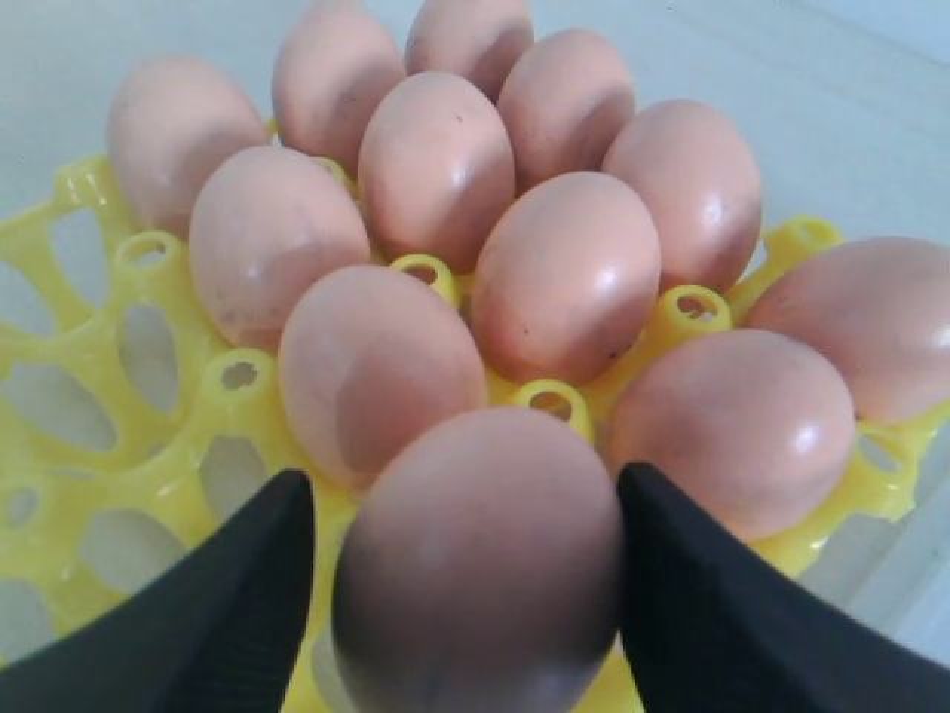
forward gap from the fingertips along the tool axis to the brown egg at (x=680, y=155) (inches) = 4
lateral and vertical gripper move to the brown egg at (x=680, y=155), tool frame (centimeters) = right by 5, up by 5
